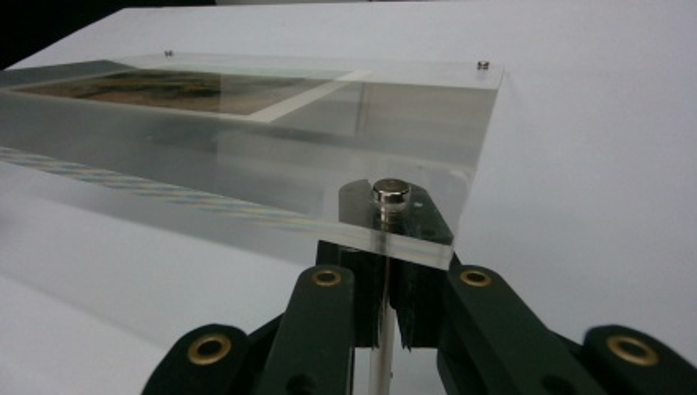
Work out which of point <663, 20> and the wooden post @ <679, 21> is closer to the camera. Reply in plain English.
I'd need a view that shows the wooden post, and this one doesn't.
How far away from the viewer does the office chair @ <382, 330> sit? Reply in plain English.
I'd need a view that shows the office chair, and this one doesn't.
The post @ <380, 354> and point <373, 206>: distance? Reply in plain English.
I'd say 3.7 centimetres.
